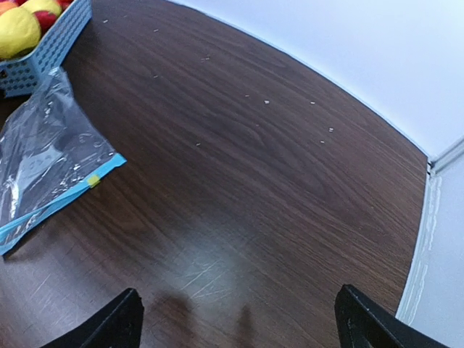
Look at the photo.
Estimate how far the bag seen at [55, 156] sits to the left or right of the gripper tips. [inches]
9.4in left

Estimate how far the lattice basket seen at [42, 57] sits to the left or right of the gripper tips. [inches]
11.8in left

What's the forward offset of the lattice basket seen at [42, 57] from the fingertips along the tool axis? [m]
0.252m

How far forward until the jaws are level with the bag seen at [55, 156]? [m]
0.187m

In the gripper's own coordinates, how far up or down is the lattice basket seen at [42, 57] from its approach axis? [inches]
5.6in up

